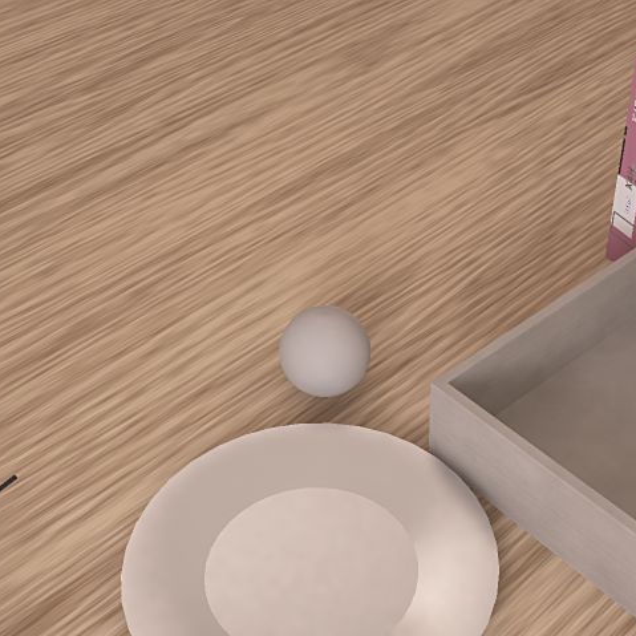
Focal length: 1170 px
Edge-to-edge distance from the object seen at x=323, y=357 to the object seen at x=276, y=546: 24 millimeters
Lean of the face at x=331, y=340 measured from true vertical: 55°
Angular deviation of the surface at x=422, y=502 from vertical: 78°
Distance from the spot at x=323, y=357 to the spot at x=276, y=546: 138 millimeters
